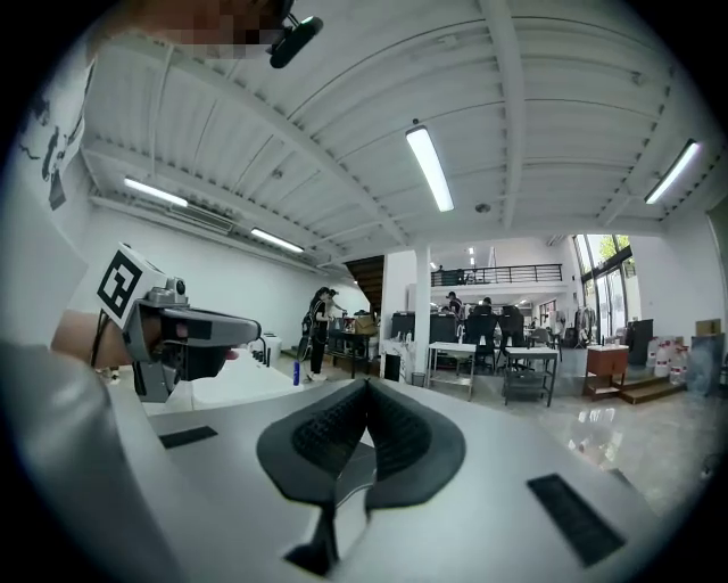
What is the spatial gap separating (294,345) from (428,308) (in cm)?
421.4

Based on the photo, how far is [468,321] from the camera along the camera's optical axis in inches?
111.33

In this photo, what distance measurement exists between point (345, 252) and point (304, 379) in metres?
3.145

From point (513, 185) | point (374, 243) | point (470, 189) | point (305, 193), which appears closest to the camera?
point (513, 185)

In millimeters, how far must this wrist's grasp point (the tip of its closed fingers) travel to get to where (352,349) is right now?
3687

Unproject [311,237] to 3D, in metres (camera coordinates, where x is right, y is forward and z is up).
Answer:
(-1.269, 3.719, 1.243)

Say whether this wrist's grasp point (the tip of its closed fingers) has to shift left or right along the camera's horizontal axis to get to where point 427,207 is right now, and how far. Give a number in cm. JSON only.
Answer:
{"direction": "right", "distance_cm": 102.5}

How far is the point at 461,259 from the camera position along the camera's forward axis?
7949mm

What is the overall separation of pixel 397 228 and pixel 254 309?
4150mm

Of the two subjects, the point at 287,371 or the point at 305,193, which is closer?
the point at 305,193

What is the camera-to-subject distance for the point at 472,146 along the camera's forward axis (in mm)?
1402

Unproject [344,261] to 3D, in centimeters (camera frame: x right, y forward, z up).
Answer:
(-62.4, 463.8, 84.0)

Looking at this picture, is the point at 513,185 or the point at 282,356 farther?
the point at 282,356

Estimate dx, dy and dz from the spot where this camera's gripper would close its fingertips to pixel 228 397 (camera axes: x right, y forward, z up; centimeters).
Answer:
(-92.0, 75.0, -65.4)

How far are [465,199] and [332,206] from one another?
2214 millimetres

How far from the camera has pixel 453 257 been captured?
25.729 ft

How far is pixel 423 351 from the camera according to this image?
3064 mm

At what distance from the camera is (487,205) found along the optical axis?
5.937 ft

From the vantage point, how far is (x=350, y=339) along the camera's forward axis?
3.629m

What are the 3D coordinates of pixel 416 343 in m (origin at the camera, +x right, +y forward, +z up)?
(0.949, 3.138, -0.975)

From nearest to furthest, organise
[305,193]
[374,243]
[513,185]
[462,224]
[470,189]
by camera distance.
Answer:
[513,185] < [470,189] < [305,193] < [462,224] < [374,243]

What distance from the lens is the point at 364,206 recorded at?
8.147 feet

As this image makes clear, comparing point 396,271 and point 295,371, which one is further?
point 396,271

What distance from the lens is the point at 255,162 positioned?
5.786 feet

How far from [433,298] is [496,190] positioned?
6906 millimetres

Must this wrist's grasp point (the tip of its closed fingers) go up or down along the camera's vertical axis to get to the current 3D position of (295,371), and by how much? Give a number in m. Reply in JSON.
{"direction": "down", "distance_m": 0.614}

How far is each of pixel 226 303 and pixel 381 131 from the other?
4.708 m
